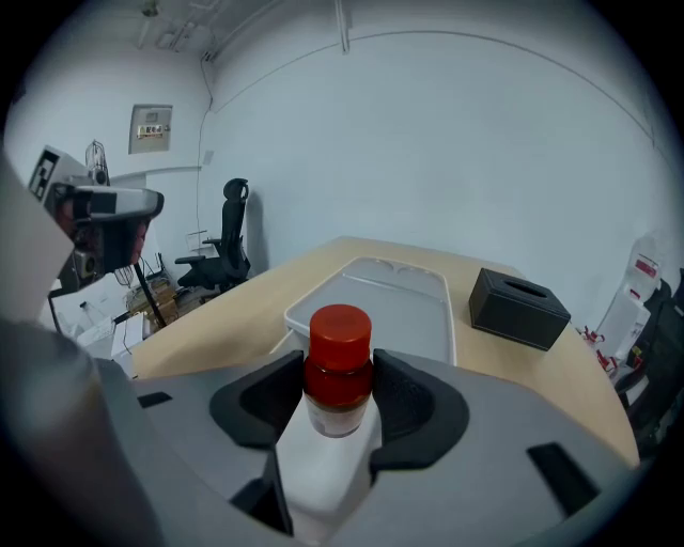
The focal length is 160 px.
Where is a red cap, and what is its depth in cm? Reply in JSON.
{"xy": [336, 354], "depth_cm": 7.2}
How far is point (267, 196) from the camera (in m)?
1.199
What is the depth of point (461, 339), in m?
0.255
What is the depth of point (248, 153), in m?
1.123
